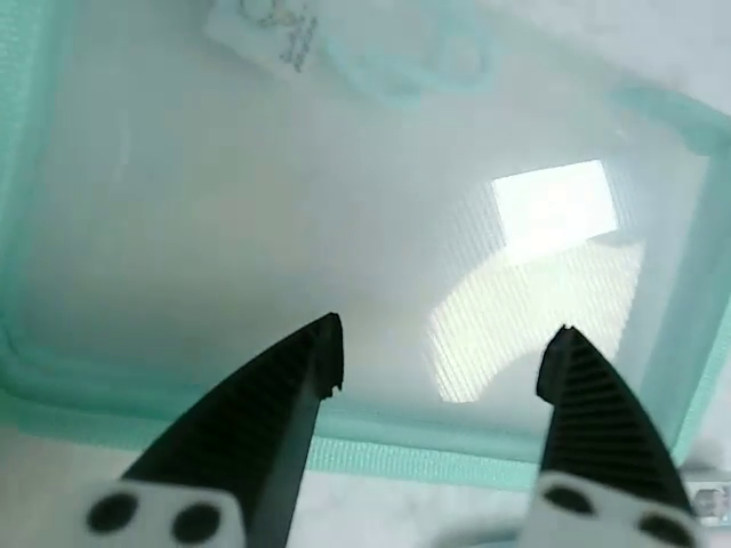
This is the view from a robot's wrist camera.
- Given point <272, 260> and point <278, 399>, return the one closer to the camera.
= point <278, 399>
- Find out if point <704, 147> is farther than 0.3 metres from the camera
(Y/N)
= N
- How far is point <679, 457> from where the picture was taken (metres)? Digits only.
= 0.186
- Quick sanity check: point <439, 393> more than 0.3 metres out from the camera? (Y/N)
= N
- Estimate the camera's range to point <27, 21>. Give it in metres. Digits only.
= 0.129
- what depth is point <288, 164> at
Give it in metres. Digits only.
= 0.148
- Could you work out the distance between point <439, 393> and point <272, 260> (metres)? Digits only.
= 0.064
